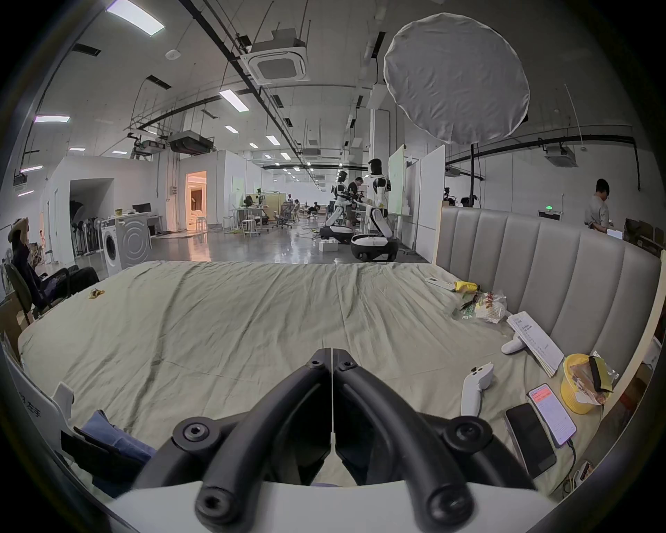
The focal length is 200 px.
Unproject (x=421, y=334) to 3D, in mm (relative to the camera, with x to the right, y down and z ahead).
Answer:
(230, 176, 459)

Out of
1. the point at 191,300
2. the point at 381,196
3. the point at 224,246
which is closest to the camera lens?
the point at 191,300

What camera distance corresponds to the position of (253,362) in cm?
35.4

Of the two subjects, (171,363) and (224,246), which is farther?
(224,246)

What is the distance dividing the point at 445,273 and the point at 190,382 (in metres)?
1.072

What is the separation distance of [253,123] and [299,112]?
175.2cm

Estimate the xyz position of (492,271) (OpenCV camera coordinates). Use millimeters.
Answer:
(624, 17, 607)

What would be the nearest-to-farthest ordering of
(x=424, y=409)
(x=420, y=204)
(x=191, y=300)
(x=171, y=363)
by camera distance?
(x=424, y=409)
(x=171, y=363)
(x=191, y=300)
(x=420, y=204)

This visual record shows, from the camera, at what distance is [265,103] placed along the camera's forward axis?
4242 mm

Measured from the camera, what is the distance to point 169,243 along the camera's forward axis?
4211mm

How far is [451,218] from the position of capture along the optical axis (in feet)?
2.940

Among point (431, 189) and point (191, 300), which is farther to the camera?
point (431, 189)

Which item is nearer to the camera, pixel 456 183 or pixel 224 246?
pixel 224 246

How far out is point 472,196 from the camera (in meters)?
1.124

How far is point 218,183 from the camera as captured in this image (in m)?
5.783

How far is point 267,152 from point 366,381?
842.9 centimetres

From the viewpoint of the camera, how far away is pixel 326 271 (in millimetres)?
919

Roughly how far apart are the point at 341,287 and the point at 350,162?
287.00 inches

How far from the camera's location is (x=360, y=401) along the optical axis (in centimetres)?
6.6

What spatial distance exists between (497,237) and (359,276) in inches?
23.91

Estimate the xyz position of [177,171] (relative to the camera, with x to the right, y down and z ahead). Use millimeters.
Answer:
(-5942, -3620, 5374)

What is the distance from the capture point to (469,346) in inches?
15.45

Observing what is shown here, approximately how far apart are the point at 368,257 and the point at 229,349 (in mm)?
2614
